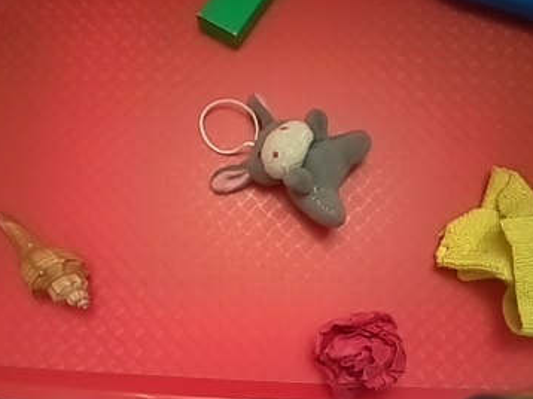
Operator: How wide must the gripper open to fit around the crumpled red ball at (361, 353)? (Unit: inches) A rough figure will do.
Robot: Just about 2 inches.
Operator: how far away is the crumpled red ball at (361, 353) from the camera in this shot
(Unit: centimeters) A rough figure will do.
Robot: Somewhere near 25 centimeters.
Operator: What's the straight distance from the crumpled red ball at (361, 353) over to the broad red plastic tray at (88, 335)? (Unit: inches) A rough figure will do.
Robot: My estimate is 6 inches.
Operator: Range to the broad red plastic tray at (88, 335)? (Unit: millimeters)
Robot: Maybe 286 millimeters.
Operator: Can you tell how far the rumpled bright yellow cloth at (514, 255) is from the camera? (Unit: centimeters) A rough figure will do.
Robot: Estimated at 25 centimeters.
